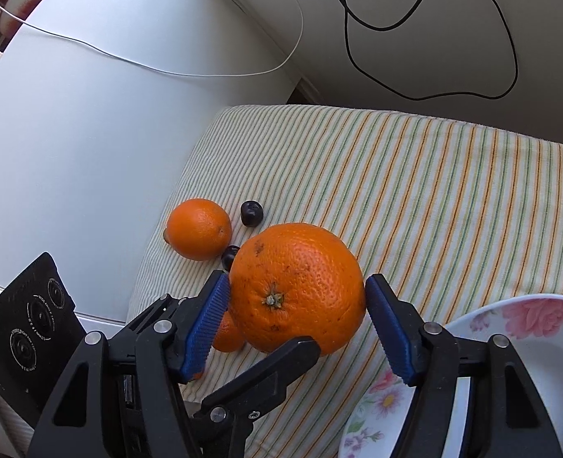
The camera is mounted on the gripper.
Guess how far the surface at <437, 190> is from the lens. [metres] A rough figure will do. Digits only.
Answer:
0.15
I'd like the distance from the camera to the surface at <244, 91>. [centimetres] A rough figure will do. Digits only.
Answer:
41
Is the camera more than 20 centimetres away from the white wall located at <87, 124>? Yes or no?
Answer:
yes
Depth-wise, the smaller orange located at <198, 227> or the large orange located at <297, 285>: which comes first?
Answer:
large orange
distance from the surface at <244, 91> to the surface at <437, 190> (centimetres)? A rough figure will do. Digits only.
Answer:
39
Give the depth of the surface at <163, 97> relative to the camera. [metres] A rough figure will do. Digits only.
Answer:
0.33
